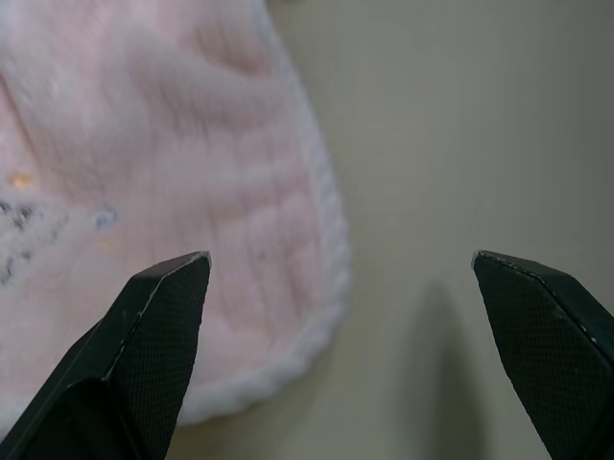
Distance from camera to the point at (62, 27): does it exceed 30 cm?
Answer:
No
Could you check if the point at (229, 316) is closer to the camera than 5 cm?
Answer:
No
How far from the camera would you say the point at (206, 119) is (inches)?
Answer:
6.1 in.
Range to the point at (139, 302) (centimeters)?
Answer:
Its depth is about 6.7 cm.
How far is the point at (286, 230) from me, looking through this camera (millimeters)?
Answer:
That's 127 mm.
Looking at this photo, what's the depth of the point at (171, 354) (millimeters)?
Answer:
Estimated at 74 mm.
